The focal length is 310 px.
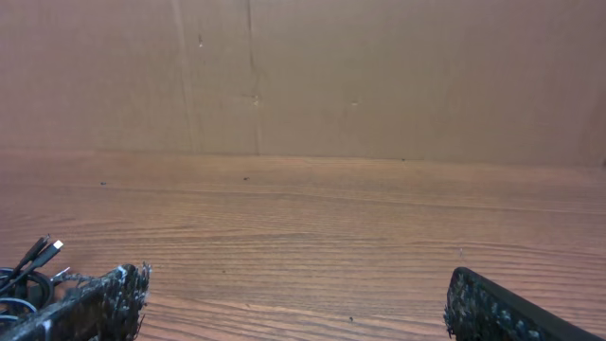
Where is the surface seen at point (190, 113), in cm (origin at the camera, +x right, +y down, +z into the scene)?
(-22.8, -11.6, 63.8)

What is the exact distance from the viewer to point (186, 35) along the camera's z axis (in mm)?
575

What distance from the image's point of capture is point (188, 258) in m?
0.372

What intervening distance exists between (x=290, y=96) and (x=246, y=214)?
0.261 m

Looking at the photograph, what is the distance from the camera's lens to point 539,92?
538 mm

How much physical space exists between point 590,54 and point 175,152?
791 mm

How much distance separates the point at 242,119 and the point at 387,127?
29.0 centimetres

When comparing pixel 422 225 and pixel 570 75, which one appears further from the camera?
pixel 570 75

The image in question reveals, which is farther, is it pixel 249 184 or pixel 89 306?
pixel 249 184

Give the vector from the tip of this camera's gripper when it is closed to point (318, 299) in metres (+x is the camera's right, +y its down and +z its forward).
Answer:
(0.018, 0.097, 0.215)

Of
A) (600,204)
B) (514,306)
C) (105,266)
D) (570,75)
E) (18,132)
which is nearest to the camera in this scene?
(514,306)

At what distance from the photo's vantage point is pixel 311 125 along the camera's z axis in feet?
2.018

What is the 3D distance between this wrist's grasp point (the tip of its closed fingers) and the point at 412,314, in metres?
0.245

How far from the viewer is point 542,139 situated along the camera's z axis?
22.49 inches

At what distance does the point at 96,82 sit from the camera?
2.087 feet

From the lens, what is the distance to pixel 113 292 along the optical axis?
0.080 meters

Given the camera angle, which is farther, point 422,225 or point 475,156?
point 475,156

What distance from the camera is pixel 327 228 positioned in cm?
41.3

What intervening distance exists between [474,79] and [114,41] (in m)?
0.683

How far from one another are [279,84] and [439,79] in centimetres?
29.3

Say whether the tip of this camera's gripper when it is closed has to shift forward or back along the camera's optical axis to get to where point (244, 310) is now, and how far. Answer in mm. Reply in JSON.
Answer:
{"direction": "forward", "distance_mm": 207}

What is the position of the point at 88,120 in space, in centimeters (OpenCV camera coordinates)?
(-47.0, -10.7, 67.4)

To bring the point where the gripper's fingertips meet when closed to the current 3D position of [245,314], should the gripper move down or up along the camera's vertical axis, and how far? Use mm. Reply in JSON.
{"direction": "down", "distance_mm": 107}

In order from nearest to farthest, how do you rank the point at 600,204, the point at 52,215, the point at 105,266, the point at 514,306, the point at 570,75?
the point at 514,306
the point at 105,266
the point at 600,204
the point at 52,215
the point at 570,75

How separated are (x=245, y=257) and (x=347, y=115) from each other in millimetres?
348

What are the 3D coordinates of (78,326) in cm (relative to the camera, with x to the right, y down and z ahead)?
(-5.0, 3.5, 6.8)

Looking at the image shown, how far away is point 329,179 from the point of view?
0.537 meters
